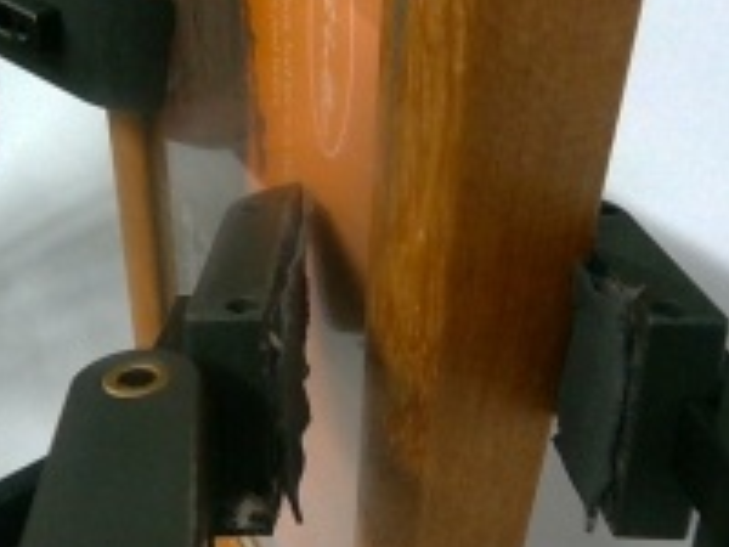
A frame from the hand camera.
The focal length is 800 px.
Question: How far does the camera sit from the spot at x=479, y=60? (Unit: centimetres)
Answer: Approximately 6.3 centimetres

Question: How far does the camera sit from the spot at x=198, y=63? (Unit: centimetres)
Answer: Approximately 12.9 centimetres

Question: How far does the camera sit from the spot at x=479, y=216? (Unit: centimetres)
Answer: Approximately 7.1 centimetres

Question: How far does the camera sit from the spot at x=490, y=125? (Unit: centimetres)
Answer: Approximately 6.7 centimetres

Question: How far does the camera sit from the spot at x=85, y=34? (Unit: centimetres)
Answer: Approximately 13.6 centimetres

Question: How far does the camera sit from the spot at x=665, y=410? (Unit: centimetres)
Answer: Approximately 7.5 centimetres

